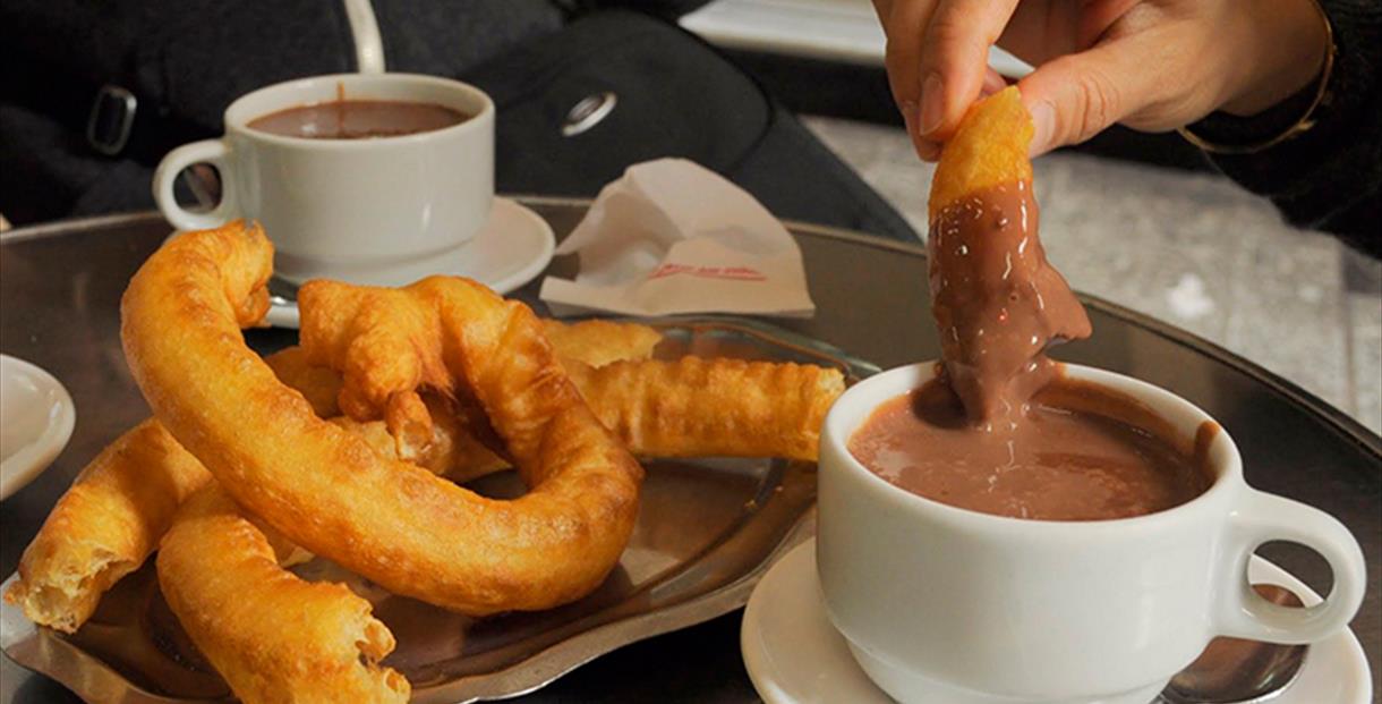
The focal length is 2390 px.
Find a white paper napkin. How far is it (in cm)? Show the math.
Pixel: (680, 251)
Edge pixels: (561, 245), (799, 256)
Size in pixels = sqrt((799 - 561)^2 + (256 - 245)^2) = 238 px
Actual size ≈ 8.8 cm
Distance = focal length * actual size / size in pixels = 2390 * 8.8 / 238 = 88.4 cm
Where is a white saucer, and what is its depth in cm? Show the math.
Pixel: (484, 256)
Edge pixels: (269, 322), (551, 234)
Size in pixels = sqrt((551 - 269)^2 + (322 - 234)^2) = 295 px
Actual size ≈ 10.8 cm
Distance = focal length * actual size / size in pixels = 2390 * 10.8 / 295 = 87.5 cm
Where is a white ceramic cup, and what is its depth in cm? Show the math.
Pixel: (350, 181)
Edge pixels: (154, 184), (494, 178)
Size in pixels = sqrt((494 - 154)^2 + (184 - 178)^2) = 340 px
Actual size ≈ 11.9 cm
Distance = focal length * actual size / size in pixels = 2390 * 11.9 / 340 = 83.7 cm
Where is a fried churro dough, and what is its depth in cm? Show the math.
Pixel: (346, 467)
Edge pixels: (126, 302), (623, 542)
Size in pixels = sqrt((623 - 126)^2 + (542 - 302)^2) = 552 px
Actual size ≈ 14.4 cm
Distance = focal length * actual size / size in pixels = 2390 * 14.4 / 552 = 62.3 cm
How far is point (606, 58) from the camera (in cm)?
112.7
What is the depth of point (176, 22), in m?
1.078
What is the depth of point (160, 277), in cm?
64.7
